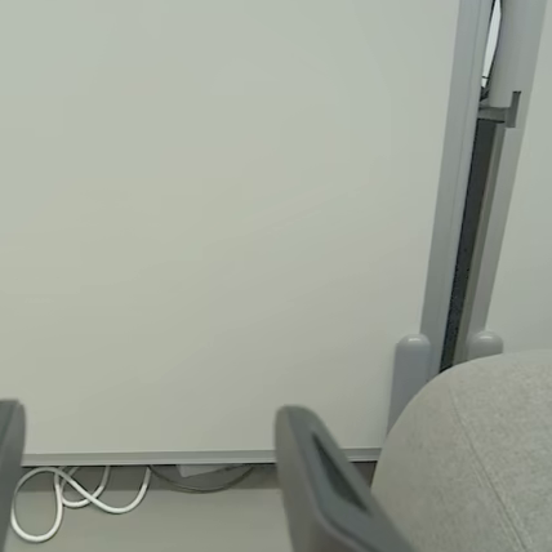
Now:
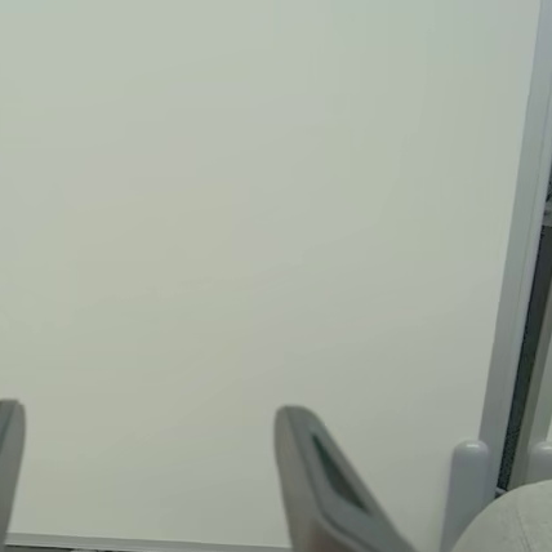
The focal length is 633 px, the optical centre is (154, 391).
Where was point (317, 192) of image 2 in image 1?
[254, 86]
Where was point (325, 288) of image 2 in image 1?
[266, 187]
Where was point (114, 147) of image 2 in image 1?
[41, 45]
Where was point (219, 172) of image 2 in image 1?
[153, 68]
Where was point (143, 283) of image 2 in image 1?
[82, 190]
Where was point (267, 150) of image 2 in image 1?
[200, 42]
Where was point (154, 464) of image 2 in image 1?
[106, 378]
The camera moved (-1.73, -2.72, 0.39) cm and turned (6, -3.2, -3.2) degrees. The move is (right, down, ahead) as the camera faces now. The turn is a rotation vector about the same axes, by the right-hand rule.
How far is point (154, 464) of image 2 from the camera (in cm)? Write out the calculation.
In image 1: (106, 378)
Lens distortion: small
Corrected for the turn = (106, 378) rotated by (-6, 3.2, 3.2) degrees = (140, 443)
Shift in y = 443 - 464 = -21 px
Pixels from centre = 443 - 391 = 52 px
Depth = (focal length × move down - pixels from centre × move ahead) / shift = (633 × (-2.72) - 52 × 0.39) / (-21) = (-1721.76 - 20.28) / (-21) = -1742.04 / (-21) = 83.0 cm
